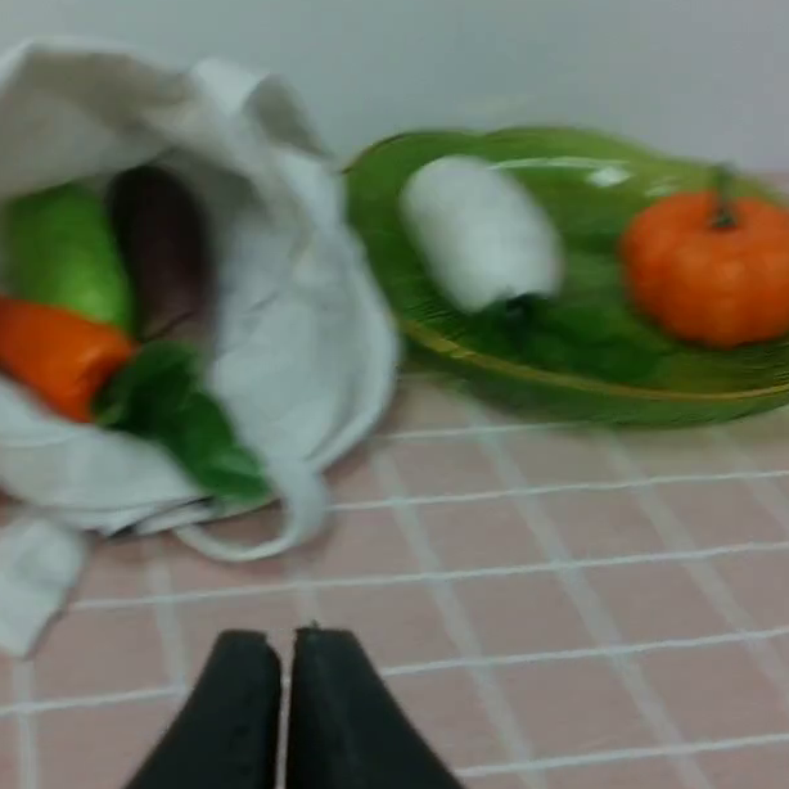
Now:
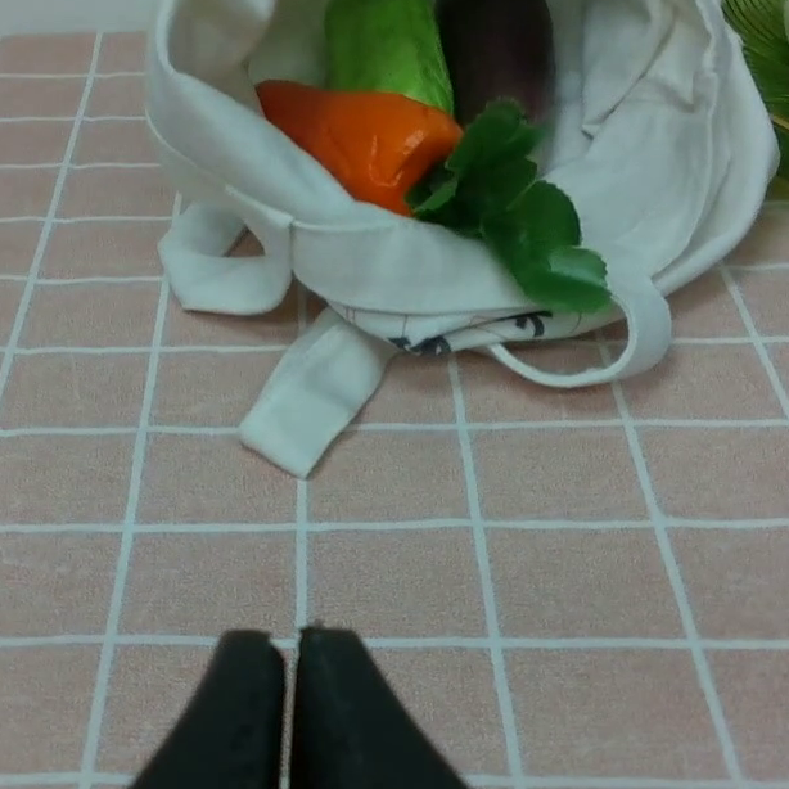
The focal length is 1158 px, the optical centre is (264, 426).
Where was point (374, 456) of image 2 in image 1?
[85, 634]
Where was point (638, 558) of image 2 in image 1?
hidden
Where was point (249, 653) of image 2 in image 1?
on the gripper
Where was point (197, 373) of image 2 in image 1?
out of view
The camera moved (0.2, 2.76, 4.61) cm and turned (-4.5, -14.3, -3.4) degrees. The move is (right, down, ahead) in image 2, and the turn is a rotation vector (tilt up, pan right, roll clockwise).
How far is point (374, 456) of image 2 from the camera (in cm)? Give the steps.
In image 1: (85, 634)
Lens distortion: small
With the camera's turn undone = (85, 634) rotated by (4.5, 14.3, 3.4) degrees = (367, 537)
Shift in y = 537 − 456 = 81 px
Pixels from centre = 537 − 426 = 111 px
Depth = (focal length × move down − pixels from centre × move ahead) ÷ shift = (1158 × 2.76 − 111 × 4.61) ÷ 81 = (3196.08 − 511.71) ÷ 81 = 2684.37 ÷ 81 = 33.1 cm
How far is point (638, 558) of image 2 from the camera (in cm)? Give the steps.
In image 1: hidden, so can't triangulate
Depth by eye ≈ 30.1 cm
